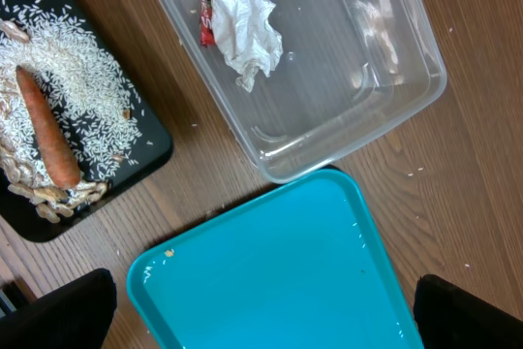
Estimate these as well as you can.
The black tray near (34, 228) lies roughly 0.348 m from the fingertips.
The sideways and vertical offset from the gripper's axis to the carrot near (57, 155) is 0.209 m left and 0.047 m down.
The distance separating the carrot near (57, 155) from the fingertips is 0.305 m.
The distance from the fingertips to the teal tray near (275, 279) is 0.320 m.
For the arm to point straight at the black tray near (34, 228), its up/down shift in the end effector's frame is 0.127 m down.
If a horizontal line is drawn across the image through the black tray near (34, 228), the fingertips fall below it.
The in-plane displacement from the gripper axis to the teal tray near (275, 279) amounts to 0.011 m right and 0.222 m down.
